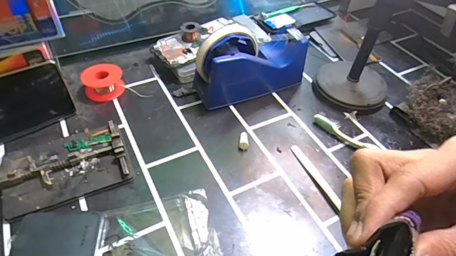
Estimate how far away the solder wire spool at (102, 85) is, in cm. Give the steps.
Endpoints: (81, 82), (124, 82)
Actual size ≈ 6.0 cm
Size in the image = 124 - 81 = 43 px
Focal length ≈ 320 px
Depth = focal length · actual size / size in the image = 320 · 6.0 / 43 = 44.7 cm
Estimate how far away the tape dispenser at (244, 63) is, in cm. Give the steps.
Endpoints: (194, 76), (308, 44)
Actual size ≈ 16.3 cm
Size in the image = √((308 - 194)² + (76 - 44)²) = 118 px
Depth = focal length · actual size / size in the image = 320 · 16.3 / 118 = 44.2 cm
